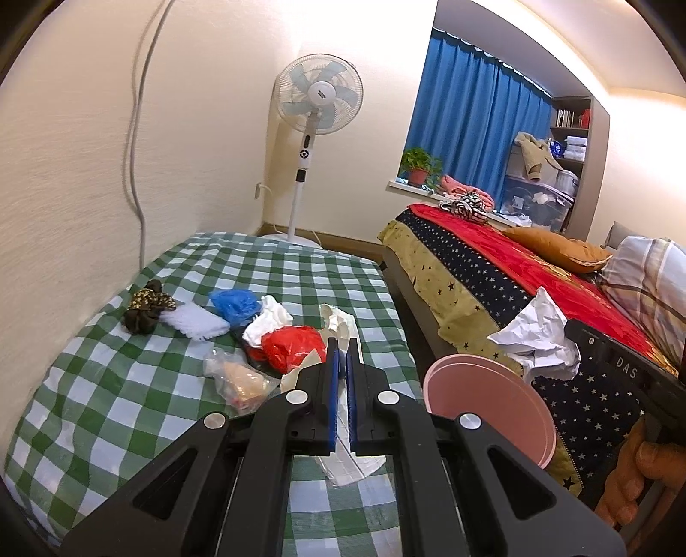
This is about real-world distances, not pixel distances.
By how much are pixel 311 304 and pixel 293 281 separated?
95mm

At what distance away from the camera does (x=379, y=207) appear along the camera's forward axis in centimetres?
166.3

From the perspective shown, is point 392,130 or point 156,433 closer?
point 156,433

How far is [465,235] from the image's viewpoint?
2.391ft

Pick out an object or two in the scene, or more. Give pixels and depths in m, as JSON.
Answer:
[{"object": "checked table", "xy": [129, 386], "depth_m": 0.195}, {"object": "fan", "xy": [320, 97], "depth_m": 1.007}]

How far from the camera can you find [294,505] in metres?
0.15

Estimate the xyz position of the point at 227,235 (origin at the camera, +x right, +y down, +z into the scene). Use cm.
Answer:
(-29.2, -11.3, 61.5)

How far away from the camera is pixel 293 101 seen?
1038 millimetres

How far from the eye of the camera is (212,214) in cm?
71.9

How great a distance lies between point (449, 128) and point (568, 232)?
1.52m

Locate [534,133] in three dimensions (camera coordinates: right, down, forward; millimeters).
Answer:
(2068, -1579, 1959)

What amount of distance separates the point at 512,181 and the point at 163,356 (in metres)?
2.82

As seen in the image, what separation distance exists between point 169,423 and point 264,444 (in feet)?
0.71

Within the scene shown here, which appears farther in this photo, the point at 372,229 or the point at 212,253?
the point at 372,229

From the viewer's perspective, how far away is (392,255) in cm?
122.2

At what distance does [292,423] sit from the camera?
2.76 inches

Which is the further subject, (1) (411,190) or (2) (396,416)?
(1) (411,190)

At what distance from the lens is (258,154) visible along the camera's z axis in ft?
3.65
